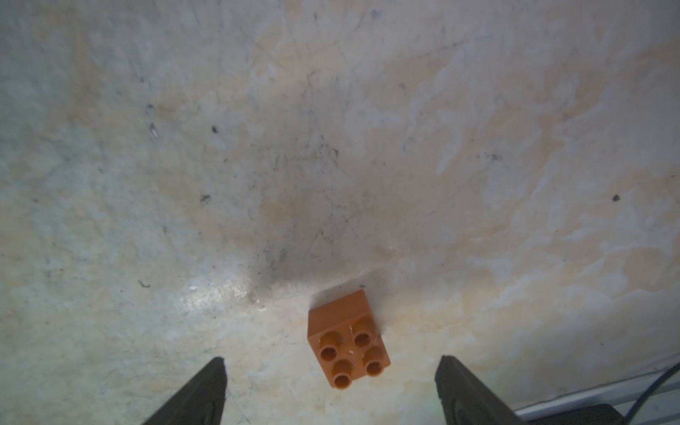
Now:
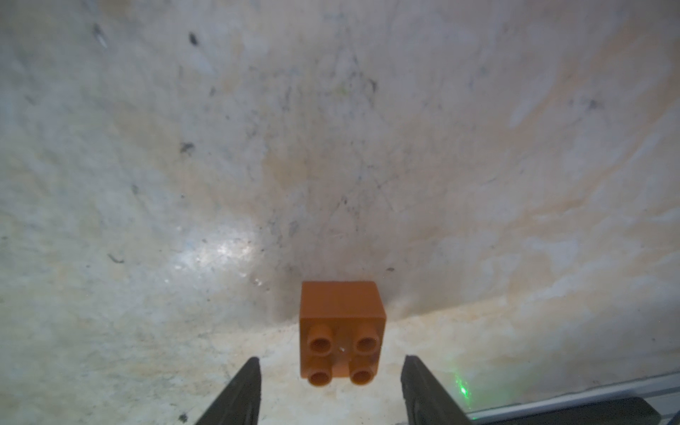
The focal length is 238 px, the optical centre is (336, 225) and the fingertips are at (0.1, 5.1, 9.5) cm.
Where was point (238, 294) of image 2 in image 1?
[239, 311]
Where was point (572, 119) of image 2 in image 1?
[482, 168]
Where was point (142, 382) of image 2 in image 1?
[152, 399]
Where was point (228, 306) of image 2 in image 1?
[230, 323]
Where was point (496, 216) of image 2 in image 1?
[440, 240]
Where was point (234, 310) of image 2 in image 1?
[235, 325]
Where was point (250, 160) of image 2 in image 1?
[250, 205]
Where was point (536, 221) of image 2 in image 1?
[473, 242]
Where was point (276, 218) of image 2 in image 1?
[270, 247]
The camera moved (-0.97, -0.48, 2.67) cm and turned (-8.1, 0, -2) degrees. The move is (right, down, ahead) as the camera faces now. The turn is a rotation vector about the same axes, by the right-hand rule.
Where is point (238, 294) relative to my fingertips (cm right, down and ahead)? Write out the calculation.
Same point in image 1: (239, 311)
Lens distortion: small, but non-square pixels can throw off triangulation
Depth ≈ 9.9 cm
Right of the camera ≈ -4.1 cm
Down from the camera ≈ 2.7 cm
From the fingertips = (right, down, depth) - fingertips = (-4.1, 2.7, 9.9) - (0.1, 5.1, 9.5) = (-4.2, -2.4, 0.4) cm
Would the fingertips close on that exact spot? no
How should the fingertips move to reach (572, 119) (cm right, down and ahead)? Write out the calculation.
Same point in image 1: (482, 168)
Lens distortion: small
Without the rotation = (482, 168) rotated by (8.1, 0, 2) degrees = (491, 136)
Disparity in x = 491 - 572 = -81 px
Pixels from centre = 491 - 336 = 155 px
Depth = (focal length × move right - pixels from centre × move ahead) / disparity = (238 × (-0.97) - 155 × 2.67) / (-81) = (-230.86 - 413.85) / (-81) = -644.71 / (-81) = 8.0 cm
Right of the camera ≈ 7.9 cm
Down from the camera ≈ -3.3 cm
From the fingertips = (right, down, depth) - fingertips = (7.9, -3.3, 8.0) - (0.1, 5.1, 9.5) = (7.8, -8.4, -1.5) cm
Would the fingertips close on that exact spot? no
